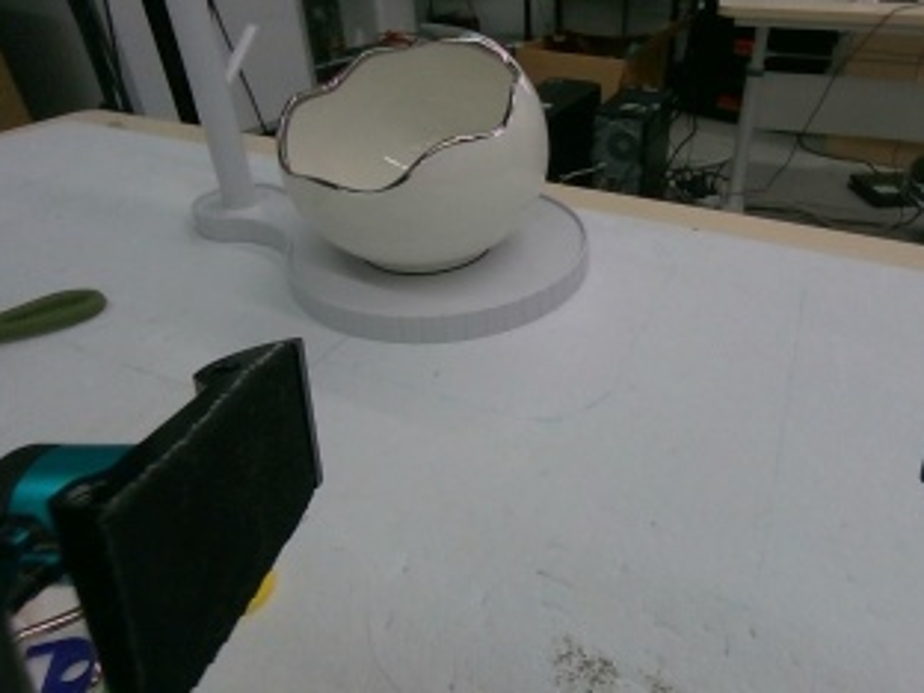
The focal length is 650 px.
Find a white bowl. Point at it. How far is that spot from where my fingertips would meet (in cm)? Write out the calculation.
Where the fingertips would meet: pixel (601, 374), depth ≈ 11.2 cm
White bowl: pixel (413, 137), depth ≈ 36.9 cm
Forward = object depth - fingertip depth = 36.9 - 11.2 = 25.7 cm
Right of the fingertips ≈ -8.8 cm
Down from the fingertips ≈ -12.1 cm
Distance = √(forward² + right² + down²) = √(25.7² + (-8.8)² + (-12.1)²) = 29.7 cm
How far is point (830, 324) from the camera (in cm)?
31.9
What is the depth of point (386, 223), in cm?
28.6
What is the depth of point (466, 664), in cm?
18.0
